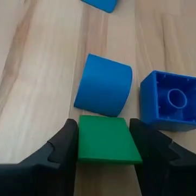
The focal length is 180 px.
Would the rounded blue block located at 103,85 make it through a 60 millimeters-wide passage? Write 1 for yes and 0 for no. 1
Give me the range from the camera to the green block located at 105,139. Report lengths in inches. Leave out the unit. 3.5
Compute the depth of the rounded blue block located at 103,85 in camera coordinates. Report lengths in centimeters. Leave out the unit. 10.1
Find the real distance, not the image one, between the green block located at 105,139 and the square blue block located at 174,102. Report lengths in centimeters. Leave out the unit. 5.0
